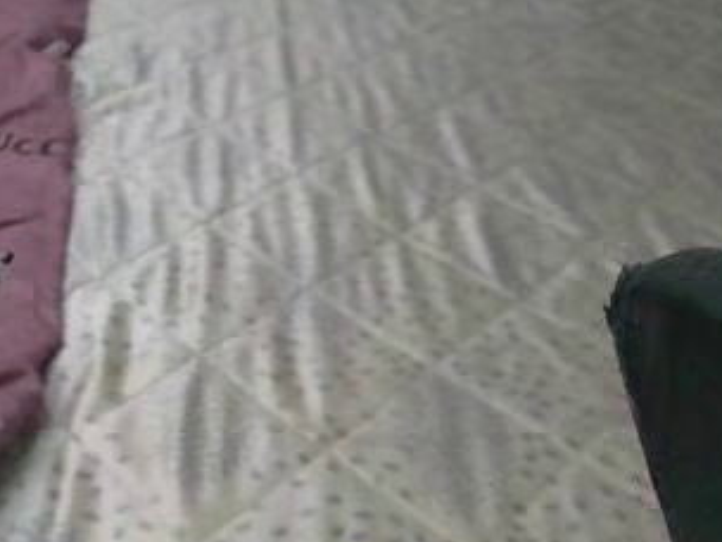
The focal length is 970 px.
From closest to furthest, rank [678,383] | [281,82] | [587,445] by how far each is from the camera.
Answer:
1. [678,383]
2. [587,445]
3. [281,82]

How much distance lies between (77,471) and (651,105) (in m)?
0.640

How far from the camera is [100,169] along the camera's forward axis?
70.9cm

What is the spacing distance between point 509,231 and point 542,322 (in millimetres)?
96

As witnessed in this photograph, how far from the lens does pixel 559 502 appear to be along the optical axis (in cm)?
54.3

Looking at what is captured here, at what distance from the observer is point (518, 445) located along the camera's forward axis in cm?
56.8

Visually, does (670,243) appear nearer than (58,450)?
No

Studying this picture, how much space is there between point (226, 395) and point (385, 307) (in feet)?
0.439

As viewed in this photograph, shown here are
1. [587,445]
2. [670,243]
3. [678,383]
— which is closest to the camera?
[678,383]

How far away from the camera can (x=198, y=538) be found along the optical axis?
48.5cm

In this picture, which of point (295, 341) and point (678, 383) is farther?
point (295, 341)

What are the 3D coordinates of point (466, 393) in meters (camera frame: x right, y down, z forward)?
(0.062, 0.073, 0.593)

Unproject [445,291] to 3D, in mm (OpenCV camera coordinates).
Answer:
(56, 13, 663)

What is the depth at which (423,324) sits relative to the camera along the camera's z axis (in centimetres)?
63.5

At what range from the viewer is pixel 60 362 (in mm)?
556

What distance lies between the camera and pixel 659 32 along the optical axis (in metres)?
1.042

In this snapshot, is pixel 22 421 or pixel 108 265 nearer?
pixel 22 421

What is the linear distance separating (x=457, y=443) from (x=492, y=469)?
0.024 metres

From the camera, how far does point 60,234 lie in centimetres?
63.7

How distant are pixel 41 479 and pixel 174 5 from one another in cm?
58.9

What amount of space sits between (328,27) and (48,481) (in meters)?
0.595

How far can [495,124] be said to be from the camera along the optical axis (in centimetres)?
84.7

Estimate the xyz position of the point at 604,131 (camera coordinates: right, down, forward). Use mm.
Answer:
(209, -122, 862)
